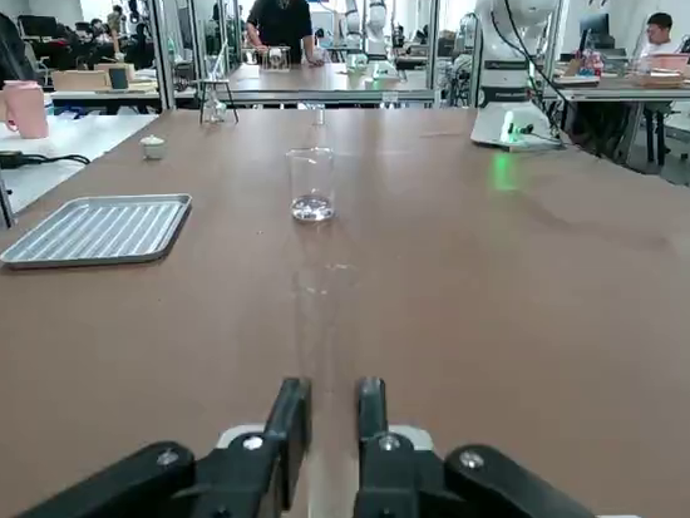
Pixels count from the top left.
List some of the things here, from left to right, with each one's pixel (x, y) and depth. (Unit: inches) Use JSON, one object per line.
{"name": "pink tumbler", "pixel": [24, 99], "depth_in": 52.9}
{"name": "cardboard box", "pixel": [72, 80], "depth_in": 96.4}
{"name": "silver metal tray", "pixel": [118, 228], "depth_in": 27.9}
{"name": "small white container", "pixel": [153, 147], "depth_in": 43.9}

